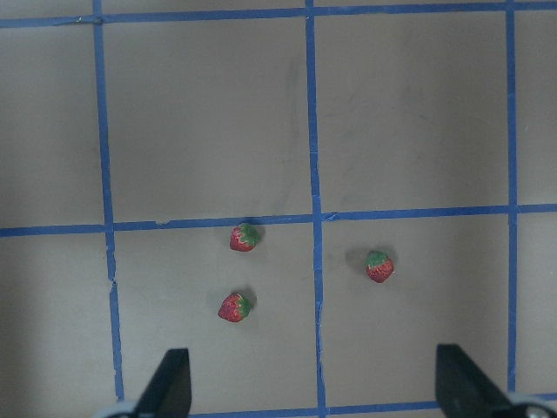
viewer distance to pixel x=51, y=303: 47.2 centimetres
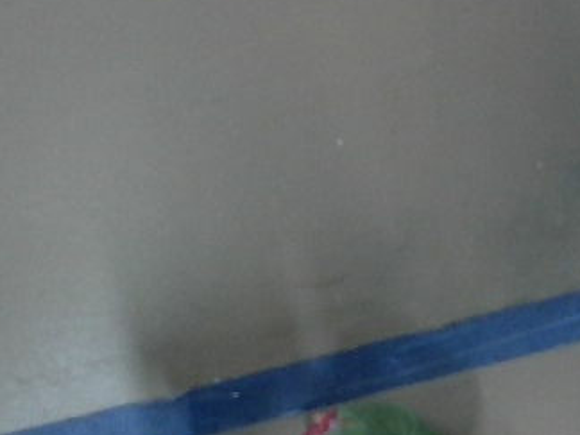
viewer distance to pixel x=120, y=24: 14.9 centimetres
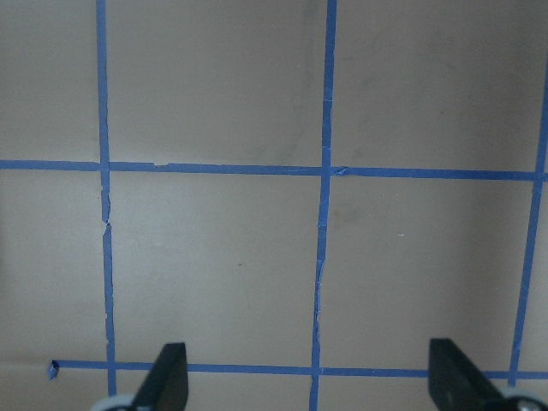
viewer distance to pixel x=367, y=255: 45.2 centimetres
